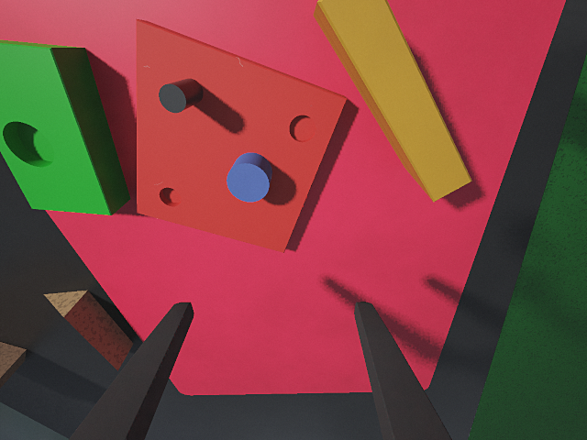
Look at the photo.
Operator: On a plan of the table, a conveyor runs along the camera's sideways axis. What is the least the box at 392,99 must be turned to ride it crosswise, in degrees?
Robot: 41°
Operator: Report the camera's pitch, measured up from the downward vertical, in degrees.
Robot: 33°
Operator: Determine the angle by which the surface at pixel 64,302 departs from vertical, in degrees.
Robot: 0°
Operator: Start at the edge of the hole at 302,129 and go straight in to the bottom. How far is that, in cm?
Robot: 0.3 cm
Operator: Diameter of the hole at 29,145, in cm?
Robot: 2.4 cm
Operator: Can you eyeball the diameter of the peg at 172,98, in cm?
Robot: 1.1 cm
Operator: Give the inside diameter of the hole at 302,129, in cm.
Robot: 1.4 cm
